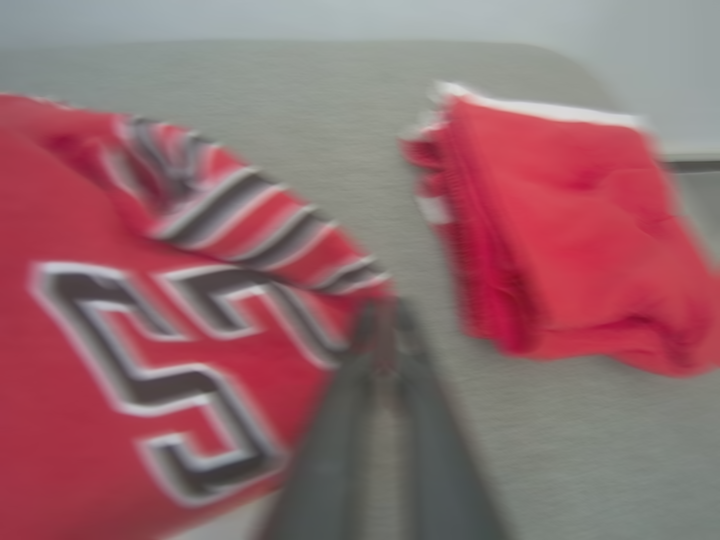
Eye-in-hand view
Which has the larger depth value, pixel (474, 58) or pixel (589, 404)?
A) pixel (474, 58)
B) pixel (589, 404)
A
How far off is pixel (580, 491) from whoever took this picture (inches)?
6 in
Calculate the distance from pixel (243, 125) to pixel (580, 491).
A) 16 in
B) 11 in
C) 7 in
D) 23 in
B
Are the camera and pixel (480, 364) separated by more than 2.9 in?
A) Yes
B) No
A
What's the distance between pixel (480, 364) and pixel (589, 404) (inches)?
2 in
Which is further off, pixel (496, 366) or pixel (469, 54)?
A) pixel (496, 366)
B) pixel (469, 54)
B
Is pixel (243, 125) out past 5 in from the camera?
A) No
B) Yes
B
